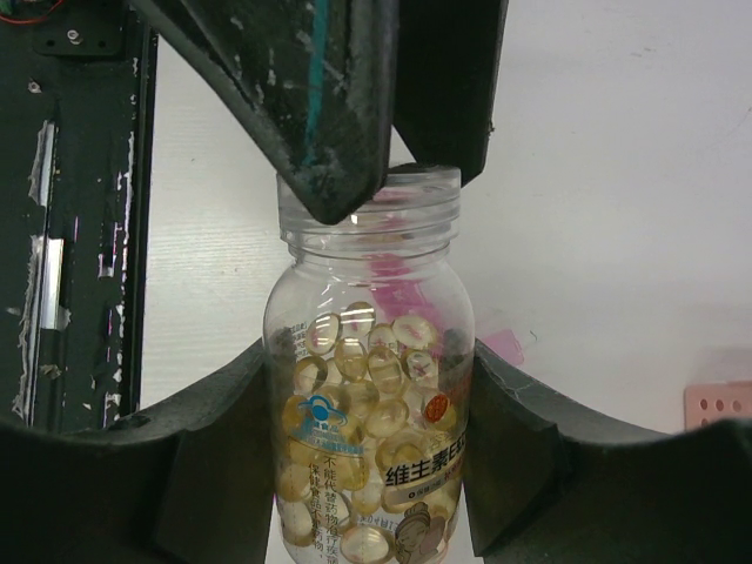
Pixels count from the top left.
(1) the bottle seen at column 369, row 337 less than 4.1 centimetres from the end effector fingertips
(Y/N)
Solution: N.
